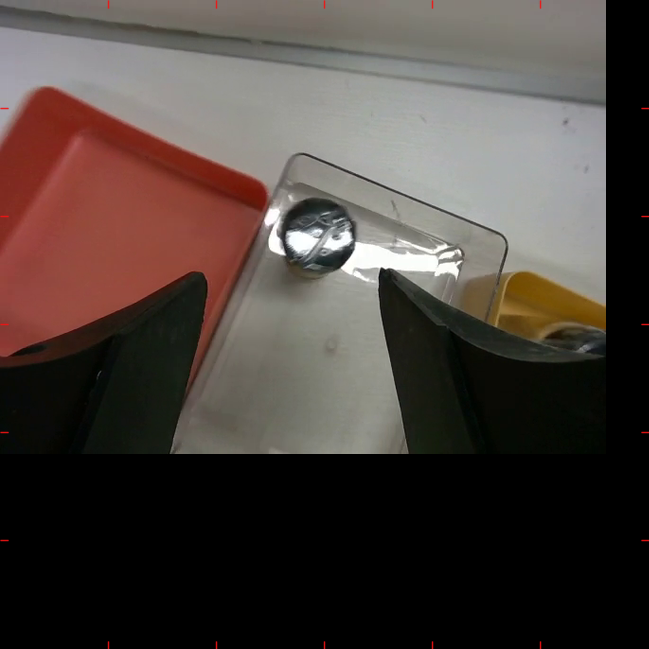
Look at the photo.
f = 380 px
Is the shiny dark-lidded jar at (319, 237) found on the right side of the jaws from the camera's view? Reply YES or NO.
YES
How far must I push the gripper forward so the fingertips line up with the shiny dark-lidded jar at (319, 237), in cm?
About 3.7 cm.
